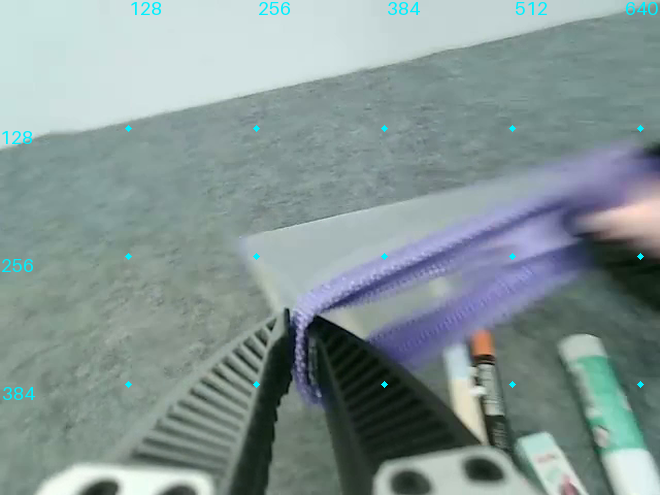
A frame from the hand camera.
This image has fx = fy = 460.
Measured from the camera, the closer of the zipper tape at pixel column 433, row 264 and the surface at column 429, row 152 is the zipper tape at pixel column 433, row 264.
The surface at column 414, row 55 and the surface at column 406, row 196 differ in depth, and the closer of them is the surface at column 406, row 196.
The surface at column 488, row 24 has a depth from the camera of 52.2 cm.
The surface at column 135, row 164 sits 40.3 cm from the camera.
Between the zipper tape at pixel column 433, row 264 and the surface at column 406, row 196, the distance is 23.6 cm.
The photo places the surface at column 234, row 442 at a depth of 7.8 cm.
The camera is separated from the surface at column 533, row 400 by 24.9 cm.
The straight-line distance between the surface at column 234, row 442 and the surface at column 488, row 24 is 56.1 cm.
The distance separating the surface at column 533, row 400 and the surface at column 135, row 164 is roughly 35.1 cm.
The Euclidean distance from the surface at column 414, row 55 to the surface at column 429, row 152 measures 17.7 cm.
